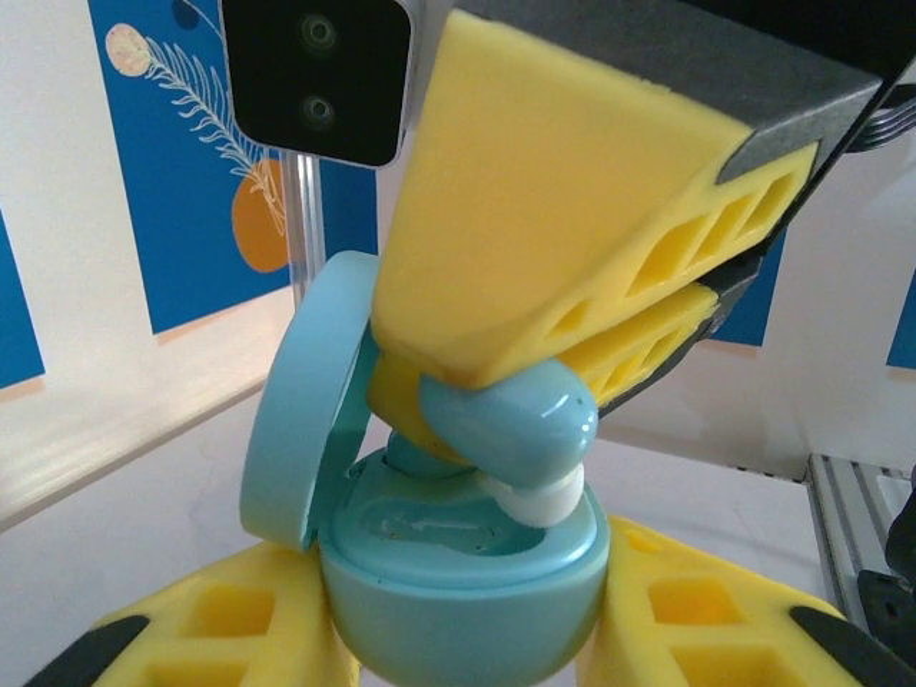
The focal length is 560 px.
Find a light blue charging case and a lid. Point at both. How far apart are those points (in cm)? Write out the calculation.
Light blue charging case: at (450, 594), depth: about 6.5 cm
Lid: at (312, 411), depth: about 6.4 cm
Gap across the image: about 2.7 cm
Depth gap = 6.5 - 6.4 = 0.1 cm
Distance = sqrt(gap across the image^2 + depth gap^2) = sqrt(2.7^2 + 0.1^2) = 2.7 cm
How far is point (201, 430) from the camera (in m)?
0.712
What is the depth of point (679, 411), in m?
0.729
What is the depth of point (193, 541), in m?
0.521
